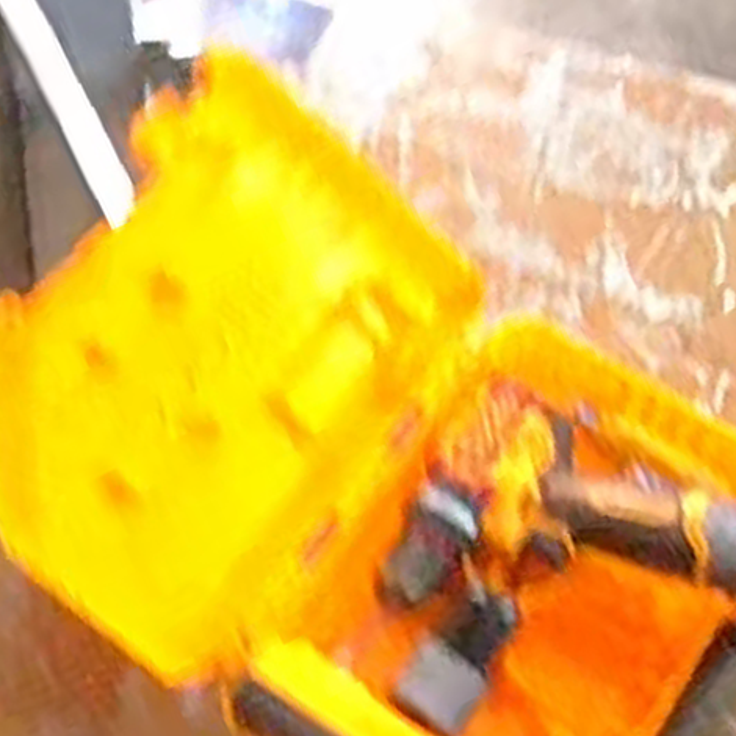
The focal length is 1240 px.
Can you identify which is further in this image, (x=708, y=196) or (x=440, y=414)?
(x=708, y=196)

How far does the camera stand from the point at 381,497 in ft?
2.56

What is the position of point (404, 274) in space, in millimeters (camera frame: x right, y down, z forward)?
(24, -60, 800)

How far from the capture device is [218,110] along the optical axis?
0.76 m

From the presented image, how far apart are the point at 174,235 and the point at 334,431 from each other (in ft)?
0.51

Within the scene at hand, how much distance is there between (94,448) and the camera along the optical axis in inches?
28.84

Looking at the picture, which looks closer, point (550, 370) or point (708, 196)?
point (550, 370)

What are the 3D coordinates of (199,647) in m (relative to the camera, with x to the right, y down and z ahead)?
(-0.097, 0.162, 0.732)

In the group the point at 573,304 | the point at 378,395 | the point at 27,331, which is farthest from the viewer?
the point at 573,304

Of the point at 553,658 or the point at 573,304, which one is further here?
the point at 573,304

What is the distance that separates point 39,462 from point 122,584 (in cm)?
8.4

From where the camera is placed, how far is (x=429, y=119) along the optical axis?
3.196 feet

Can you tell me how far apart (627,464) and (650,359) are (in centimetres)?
10.7

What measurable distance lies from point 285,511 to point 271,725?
131 mm

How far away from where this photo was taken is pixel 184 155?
757mm

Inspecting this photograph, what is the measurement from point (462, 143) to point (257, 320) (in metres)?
0.28

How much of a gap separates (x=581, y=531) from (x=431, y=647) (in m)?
0.11

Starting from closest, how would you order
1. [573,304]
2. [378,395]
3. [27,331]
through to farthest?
1. [27,331]
2. [378,395]
3. [573,304]

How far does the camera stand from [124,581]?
2.371ft

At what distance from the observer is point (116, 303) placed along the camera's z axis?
2.435ft

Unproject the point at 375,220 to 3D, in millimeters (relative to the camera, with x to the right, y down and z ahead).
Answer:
(5, -95, 797)

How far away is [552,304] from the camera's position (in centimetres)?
88.5

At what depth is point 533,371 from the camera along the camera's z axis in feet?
2.63
